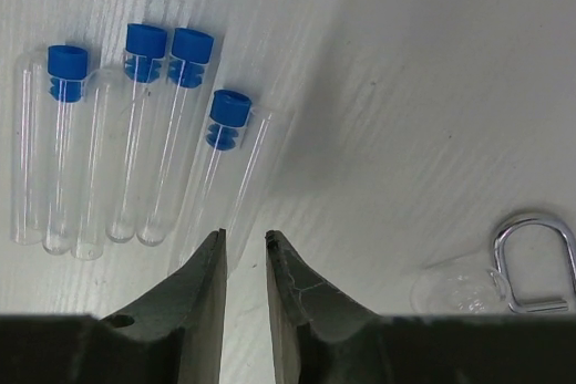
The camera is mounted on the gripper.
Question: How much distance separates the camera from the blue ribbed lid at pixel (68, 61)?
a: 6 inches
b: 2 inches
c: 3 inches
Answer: a

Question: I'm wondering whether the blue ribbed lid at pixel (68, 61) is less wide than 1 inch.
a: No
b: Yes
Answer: b

